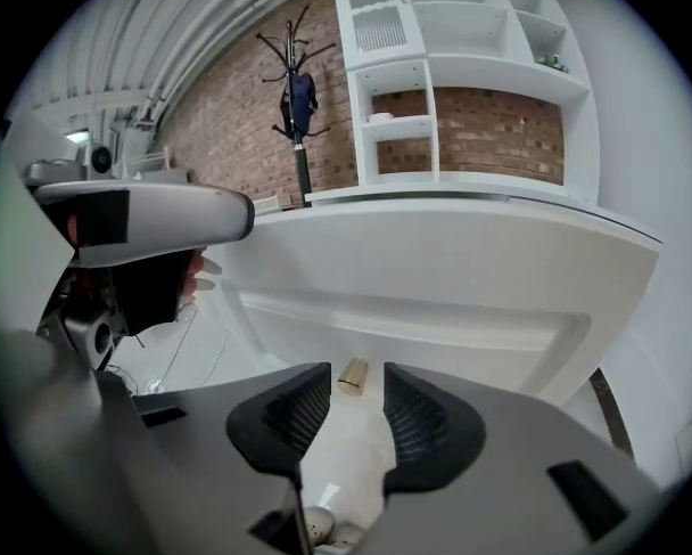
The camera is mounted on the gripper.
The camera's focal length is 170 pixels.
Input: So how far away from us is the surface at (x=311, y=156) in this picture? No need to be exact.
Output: 0.95 m
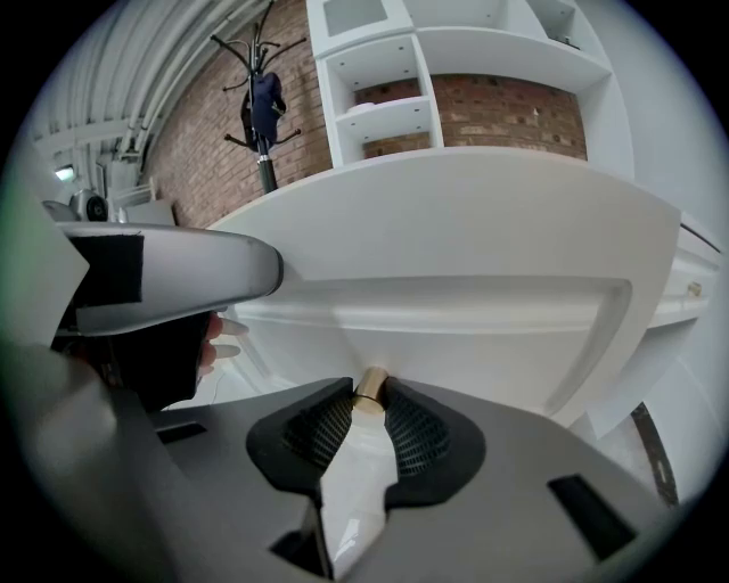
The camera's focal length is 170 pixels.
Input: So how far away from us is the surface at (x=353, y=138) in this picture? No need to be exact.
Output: 0.48 m
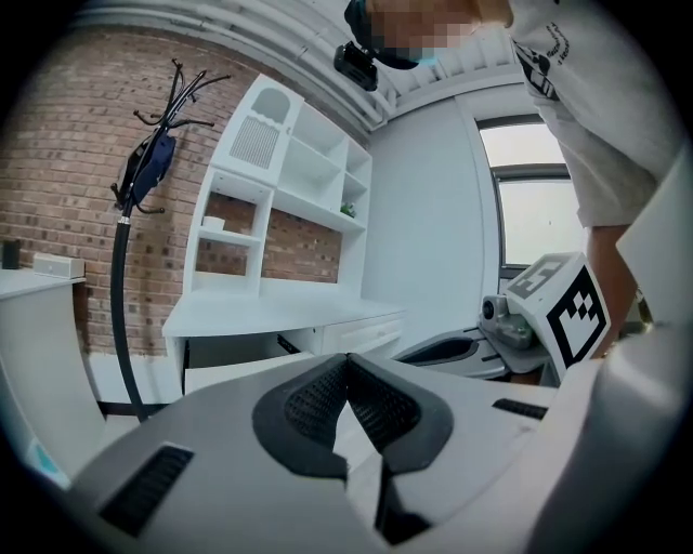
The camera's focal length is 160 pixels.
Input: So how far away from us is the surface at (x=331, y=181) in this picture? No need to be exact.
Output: 1.04 m
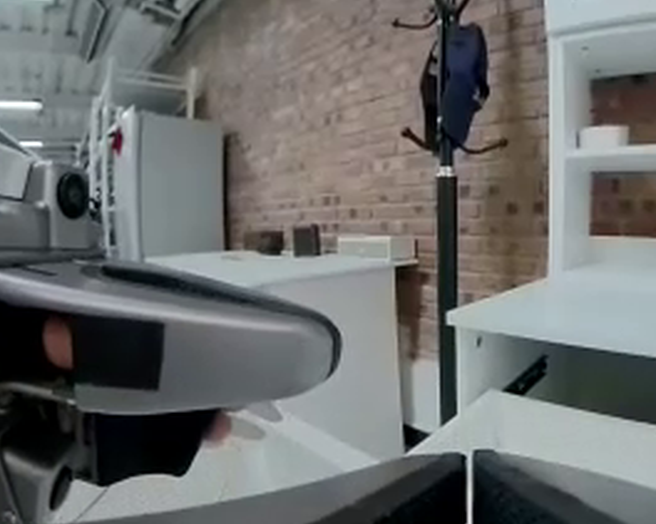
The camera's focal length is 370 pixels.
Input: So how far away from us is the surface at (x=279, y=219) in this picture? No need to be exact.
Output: 2.10 m
